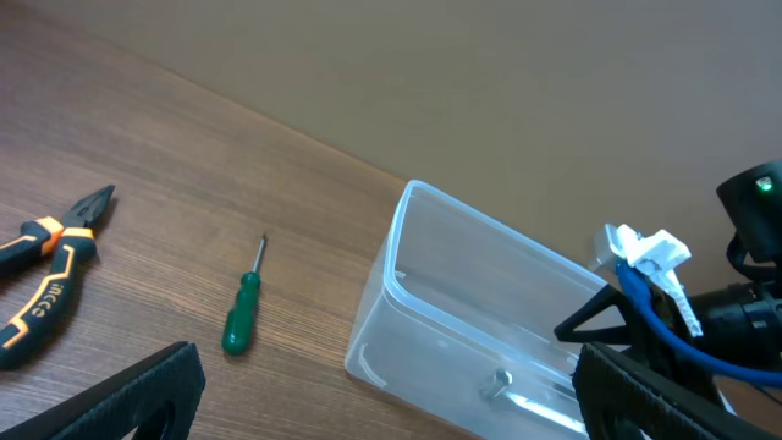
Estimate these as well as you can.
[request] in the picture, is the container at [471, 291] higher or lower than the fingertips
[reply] higher
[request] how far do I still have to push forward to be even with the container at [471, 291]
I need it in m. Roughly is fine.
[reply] 0.29m
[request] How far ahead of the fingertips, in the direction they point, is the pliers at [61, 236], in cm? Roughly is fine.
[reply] 15cm
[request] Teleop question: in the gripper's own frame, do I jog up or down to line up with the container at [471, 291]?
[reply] down
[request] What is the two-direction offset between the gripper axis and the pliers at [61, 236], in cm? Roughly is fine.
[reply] 22cm to the left, then 5cm down
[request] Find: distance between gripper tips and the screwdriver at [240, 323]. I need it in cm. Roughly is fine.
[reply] 21cm
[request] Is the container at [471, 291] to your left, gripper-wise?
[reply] no
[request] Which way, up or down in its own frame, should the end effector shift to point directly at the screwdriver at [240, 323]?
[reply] down
